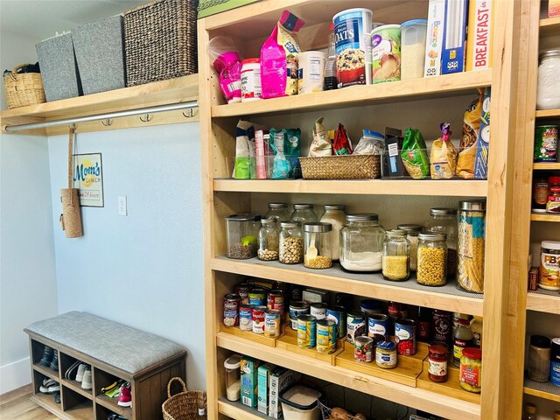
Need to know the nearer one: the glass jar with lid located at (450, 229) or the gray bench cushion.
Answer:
The glass jar with lid.
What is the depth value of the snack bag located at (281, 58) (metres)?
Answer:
Approx. 1.77 meters.
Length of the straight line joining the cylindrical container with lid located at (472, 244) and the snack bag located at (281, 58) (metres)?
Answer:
Approx. 0.85 meters.
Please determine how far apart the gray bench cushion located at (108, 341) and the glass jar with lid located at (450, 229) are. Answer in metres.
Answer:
Approx. 1.84 meters.
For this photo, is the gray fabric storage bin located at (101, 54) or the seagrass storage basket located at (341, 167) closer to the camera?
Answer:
The seagrass storage basket.
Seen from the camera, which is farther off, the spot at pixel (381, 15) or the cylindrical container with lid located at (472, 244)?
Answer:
The spot at pixel (381, 15).
